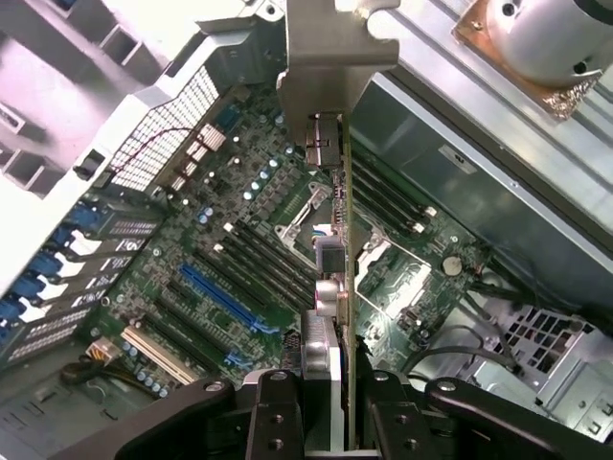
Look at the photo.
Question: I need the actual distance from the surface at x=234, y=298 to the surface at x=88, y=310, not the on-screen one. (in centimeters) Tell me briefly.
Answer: Around 14.0 cm, point to point.

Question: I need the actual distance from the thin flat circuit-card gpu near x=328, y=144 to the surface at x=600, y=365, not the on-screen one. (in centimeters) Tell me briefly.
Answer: Around 32.8 cm, point to point.

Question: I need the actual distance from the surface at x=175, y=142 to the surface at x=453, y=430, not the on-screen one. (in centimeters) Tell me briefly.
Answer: Around 30.7 cm, point to point.

